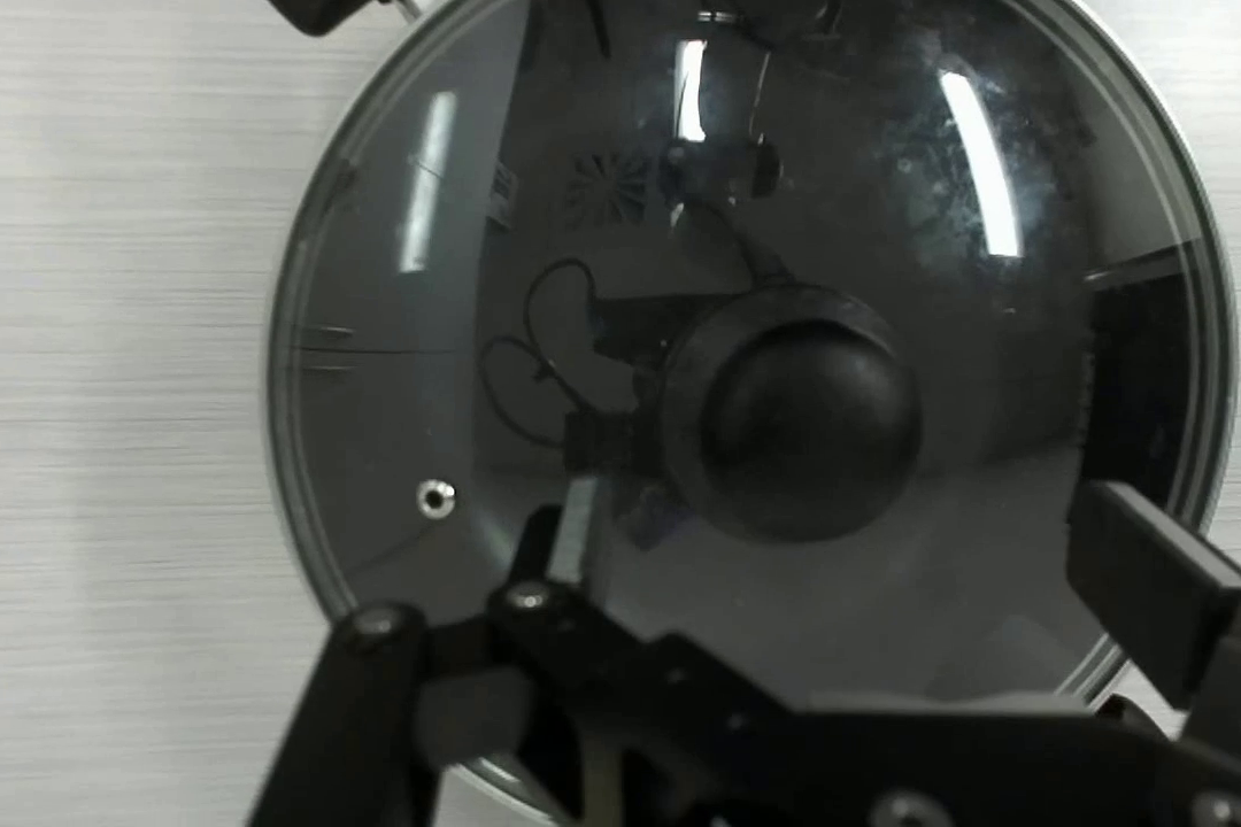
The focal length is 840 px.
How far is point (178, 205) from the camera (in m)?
0.302
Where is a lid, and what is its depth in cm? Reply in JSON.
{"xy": [817, 377], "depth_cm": 17.6}
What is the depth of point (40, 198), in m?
0.298
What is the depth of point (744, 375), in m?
0.177
